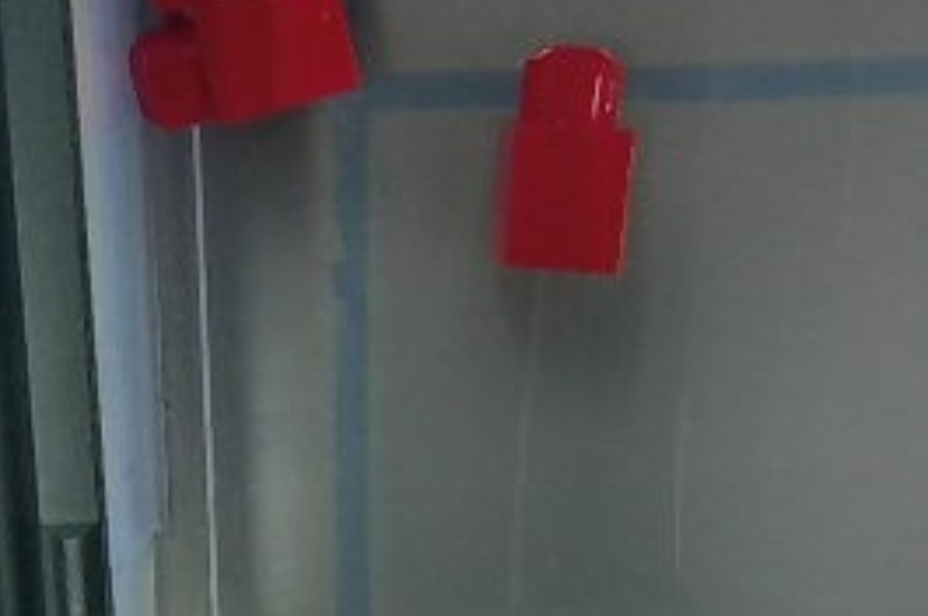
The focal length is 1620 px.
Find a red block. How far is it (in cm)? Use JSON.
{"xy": [565, 197], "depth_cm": 41.9}
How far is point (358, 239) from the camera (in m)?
0.46
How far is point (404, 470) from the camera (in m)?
0.47
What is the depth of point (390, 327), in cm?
46.4
